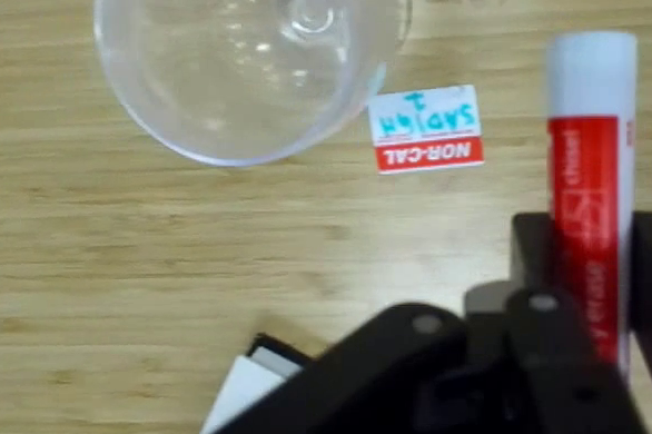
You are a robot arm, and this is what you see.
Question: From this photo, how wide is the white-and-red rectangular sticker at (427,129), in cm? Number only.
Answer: 5.2

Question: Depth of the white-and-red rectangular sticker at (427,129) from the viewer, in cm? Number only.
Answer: 38.1

